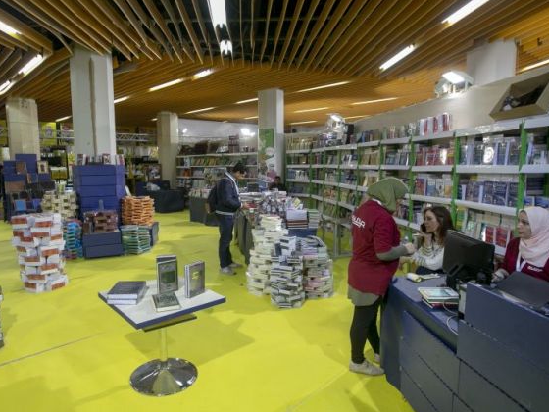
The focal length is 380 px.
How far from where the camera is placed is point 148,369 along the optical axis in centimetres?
327

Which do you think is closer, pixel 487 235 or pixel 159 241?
pixel 487 235

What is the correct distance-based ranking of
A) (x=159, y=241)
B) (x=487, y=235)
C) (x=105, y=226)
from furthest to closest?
(x=159, y=241)
(x=105, y=226)
(x=487, y=235)

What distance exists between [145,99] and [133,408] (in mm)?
11920

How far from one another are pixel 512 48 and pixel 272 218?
20.8 ft

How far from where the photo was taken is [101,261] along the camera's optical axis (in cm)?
683

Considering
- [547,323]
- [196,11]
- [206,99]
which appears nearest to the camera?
[547,323]

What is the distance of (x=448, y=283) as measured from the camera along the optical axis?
2.89 metres

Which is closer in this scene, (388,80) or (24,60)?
(24,60)

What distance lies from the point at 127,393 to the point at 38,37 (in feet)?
23.5

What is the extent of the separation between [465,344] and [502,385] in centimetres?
28

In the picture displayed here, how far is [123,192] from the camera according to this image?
816 cm

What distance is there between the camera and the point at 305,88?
39.0 feet

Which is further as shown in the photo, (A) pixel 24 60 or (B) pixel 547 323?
(A) pixel 24 60

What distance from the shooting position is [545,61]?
990 cm

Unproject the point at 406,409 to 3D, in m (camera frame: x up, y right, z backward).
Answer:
(-1.52, 0.97, -2.93)

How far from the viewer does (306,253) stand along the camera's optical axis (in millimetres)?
5015

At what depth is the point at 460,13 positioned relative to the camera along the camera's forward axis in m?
6.40

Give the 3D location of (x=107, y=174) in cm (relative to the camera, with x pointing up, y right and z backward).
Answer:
(67, -352, -762)

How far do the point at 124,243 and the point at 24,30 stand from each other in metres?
4.31

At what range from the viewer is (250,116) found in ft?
60.6

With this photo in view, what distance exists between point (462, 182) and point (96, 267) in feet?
19.2

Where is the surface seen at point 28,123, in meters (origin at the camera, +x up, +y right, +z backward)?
(2.92, -8.66, -12.49)
